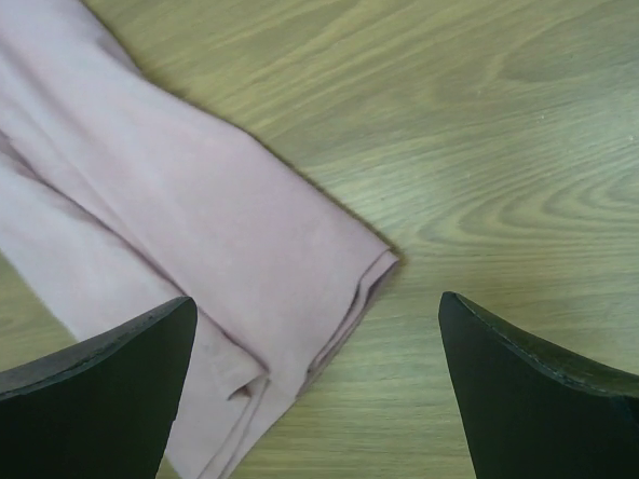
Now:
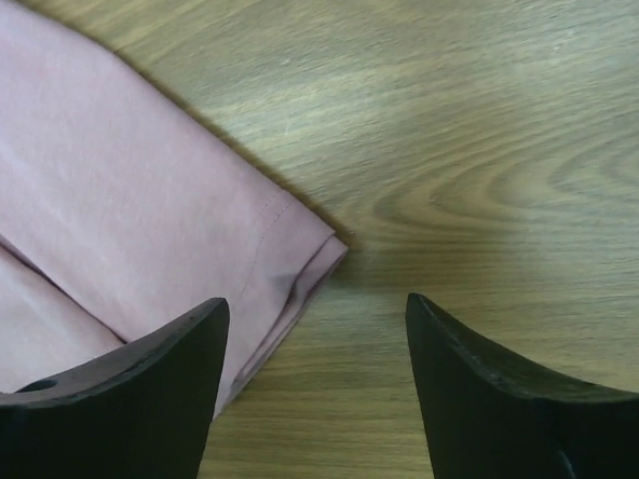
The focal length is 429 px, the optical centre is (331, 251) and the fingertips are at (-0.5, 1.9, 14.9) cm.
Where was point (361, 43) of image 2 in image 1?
[409, 123]
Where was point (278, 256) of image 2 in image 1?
[347, 267]
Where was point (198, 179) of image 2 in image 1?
[295, 213]
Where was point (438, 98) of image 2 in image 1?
[462, 155]
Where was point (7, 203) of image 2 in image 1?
[161, 234]
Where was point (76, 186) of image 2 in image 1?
[209, 221]
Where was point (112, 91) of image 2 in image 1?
[245, 158]
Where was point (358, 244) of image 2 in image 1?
[408, 258]
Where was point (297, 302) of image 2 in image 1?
[360, 303]
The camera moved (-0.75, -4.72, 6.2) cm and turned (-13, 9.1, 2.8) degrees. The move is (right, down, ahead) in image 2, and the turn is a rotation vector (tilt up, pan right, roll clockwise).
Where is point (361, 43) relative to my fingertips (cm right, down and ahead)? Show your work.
Same point in image 1: (409, 123)
Lens distortion: small
Without the rotation = (409, 123) rotated by (13, -9.1, -2.8) degrees = (335, 8)
Shift in y = 8 - 43 = -35 px
Pixels from centre = 8 - 251 = -243 px
Depth = (focal length * move down - pixels from centre * move ahead) / shift = (429 * (-4.72) - (-243) * 6.2) / (-35) = (-2024.88 - (-1506.6)) / (-35) = -518.28 / (-35) = 14.8 cm
Right of the camera = (x - centre x) * depth / focal length = (361 - 331) * 14.8 / 429 = 1.0 cm
Down from the camera = (y - centre y) * depth / focal length = (43 - 251) * 14.8 / 429 = -7.2 cm
Offset = (right, down, depth) - fingertips = (1.0, -7.2, 14.8) - (-0.5, 1.9, 14.9) = (1.5, -9.1, -0.1) cm
Is that point where the fingertips would close? no
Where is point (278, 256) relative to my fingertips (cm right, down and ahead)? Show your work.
Same point in image 1: (347, 267)
Lens distortion: small
Without the rotation = (347, 267) rotated by (13, -9.1, -2.8) degrees = (276, 169)
Shift in y = 169 - 256 = -87 px
Pixels from centre = 169 - 251 = -82 px
Depth = (focal length * move down - pixels from centre * move ahead) / shift = (429 * (-4.72) - (-82) * 6.2) / (-87) = (-2024.88 - (-508.4)) / (-87) = -1516.48 / (-87) = 17.4 cm
Right of the camera = (x - centre x) * depth / focal length = (278 - 331) * 17.4 / 429 = -2.1 cm
Down from the camera = (y - centre y) * depth / focal length = (256 - 251) * 17.4 / 429 = 0.2 cm
Offset = (right, down, depth) - fingertips = (-2.1, 0.2, 17.4) - (-0.5, 1.9, 14.9) = (-1.6, -1.7, 2.5) cm
Is that point where the fingertips would close? no
